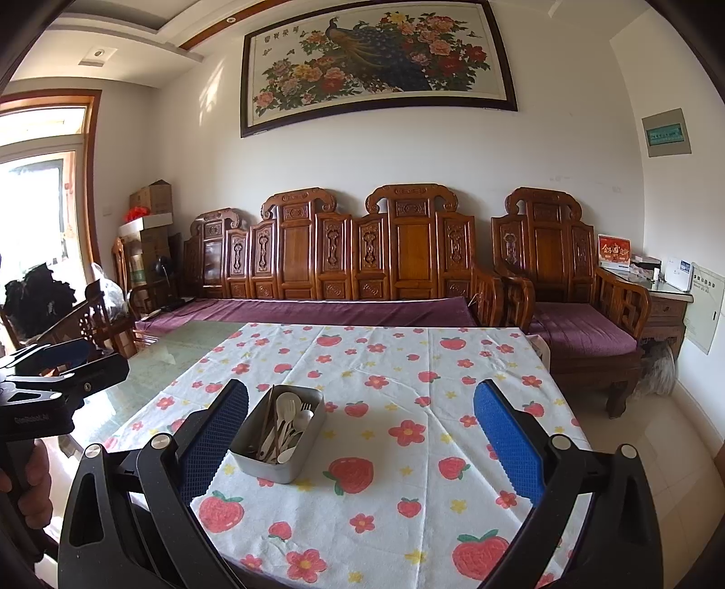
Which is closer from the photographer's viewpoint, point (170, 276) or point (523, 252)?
point (523, 252)

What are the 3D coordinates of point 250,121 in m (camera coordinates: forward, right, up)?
(1.514, -0.761, 1.274)

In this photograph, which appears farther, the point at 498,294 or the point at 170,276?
the point at 170,276

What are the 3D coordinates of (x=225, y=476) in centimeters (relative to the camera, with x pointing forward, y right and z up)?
(37.6, -23.4, -29.6)

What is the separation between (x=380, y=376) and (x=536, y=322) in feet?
2.648

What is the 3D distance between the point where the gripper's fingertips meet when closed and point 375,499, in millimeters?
334

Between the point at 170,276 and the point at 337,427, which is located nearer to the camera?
the point at 337,427

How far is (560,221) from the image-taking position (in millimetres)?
1261

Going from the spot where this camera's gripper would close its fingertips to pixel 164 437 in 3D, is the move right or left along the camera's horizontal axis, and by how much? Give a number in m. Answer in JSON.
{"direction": "left", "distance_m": 0.064}

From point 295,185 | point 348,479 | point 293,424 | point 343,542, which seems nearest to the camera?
point 343,542

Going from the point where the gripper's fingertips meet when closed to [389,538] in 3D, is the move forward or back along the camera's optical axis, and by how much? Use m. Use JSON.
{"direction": "forward", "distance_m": 0.149}

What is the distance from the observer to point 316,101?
1.394 metres

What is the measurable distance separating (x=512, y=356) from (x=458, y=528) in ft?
1.738

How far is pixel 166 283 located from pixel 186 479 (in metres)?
2.150

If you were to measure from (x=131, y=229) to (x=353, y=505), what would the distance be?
2.296 m

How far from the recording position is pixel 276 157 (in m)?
1.584

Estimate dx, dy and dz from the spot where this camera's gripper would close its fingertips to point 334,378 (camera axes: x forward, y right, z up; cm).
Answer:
(53.9, -6.7, -14.3)

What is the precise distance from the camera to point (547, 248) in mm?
1306

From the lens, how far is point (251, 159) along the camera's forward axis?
5.319 feet

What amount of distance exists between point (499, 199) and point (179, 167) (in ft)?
7.860

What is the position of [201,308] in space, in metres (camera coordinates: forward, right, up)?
(1.620, -1.045, -0.016)

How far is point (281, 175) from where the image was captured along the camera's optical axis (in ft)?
5.313

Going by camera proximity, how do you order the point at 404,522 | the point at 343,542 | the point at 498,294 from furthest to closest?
the point at 498,294 → the point at 404,522 → the point at 343,542

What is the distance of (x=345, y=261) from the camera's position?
5.238ft

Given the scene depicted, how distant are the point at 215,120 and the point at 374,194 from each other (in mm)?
1428

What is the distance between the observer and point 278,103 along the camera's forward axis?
1435 millimetres

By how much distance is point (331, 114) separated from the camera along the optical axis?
1409mm
